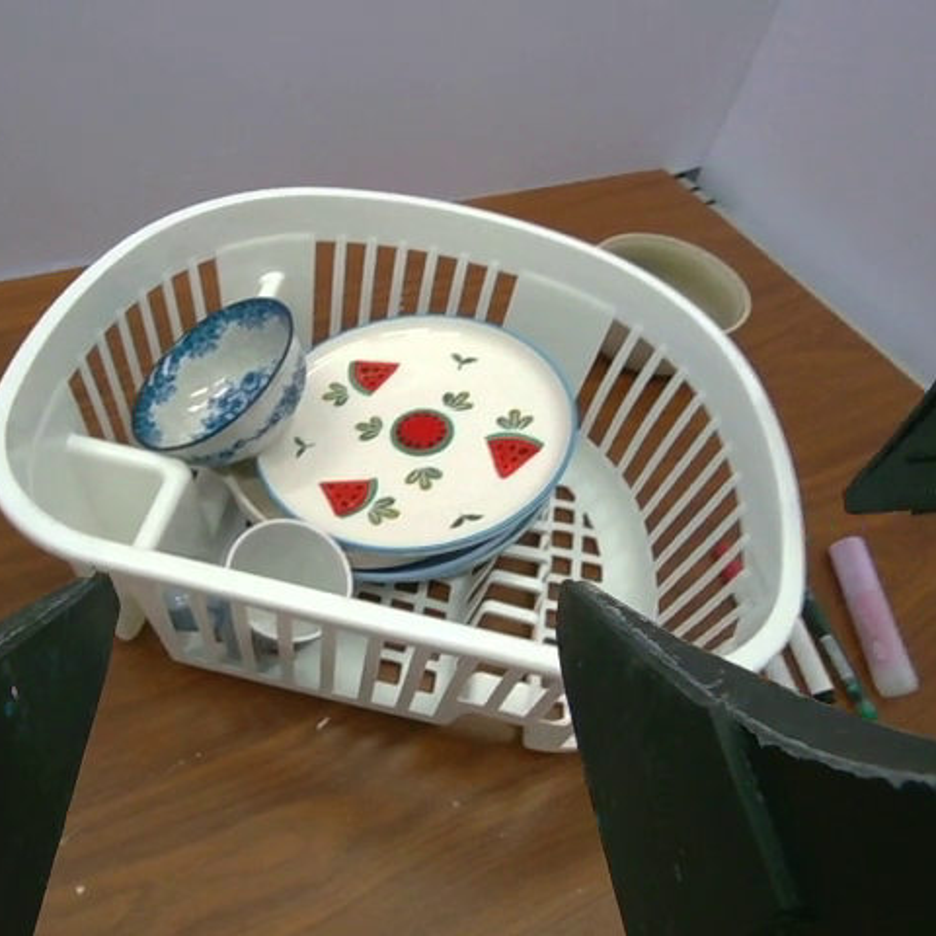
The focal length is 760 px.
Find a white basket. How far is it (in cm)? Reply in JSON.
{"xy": [681, 468], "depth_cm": 49.1}
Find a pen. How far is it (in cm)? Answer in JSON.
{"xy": [816, 619], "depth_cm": 52.5}
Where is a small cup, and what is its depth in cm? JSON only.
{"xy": [287, 550], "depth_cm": 41.6}
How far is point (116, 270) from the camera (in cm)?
44.6
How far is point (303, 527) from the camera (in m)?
0.415
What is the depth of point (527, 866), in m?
0.412
